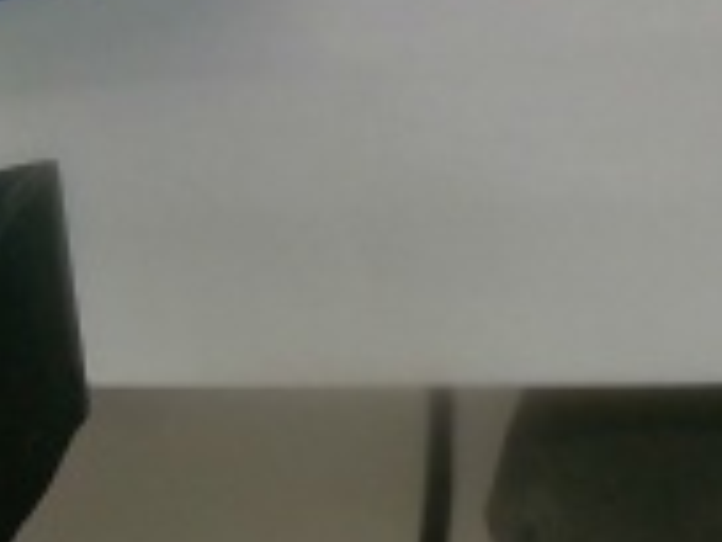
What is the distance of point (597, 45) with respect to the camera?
0.901ft

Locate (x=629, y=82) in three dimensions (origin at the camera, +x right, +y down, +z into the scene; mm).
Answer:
(66, -46, 277)

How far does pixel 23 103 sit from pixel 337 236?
9.2 centimetres

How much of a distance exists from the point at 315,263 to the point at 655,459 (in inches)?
6.57

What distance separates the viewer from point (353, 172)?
0.998 feet

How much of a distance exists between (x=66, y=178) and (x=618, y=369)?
159 millimetres

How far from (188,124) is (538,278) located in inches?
3.99

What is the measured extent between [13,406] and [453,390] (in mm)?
246

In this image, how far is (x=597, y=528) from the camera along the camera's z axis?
42.2 centimetres

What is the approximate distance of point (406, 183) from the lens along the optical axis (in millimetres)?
302

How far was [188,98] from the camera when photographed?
12.03 inches

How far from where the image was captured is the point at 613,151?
28.5 centimetres

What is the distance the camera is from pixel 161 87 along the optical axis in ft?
1.005

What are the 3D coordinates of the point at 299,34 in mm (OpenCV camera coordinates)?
(-15, -60, 291)

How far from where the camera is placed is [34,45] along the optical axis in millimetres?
309

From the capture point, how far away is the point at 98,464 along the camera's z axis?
3.999 ft

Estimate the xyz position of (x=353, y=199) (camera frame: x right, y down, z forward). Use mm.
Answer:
(-2, -19, 307)
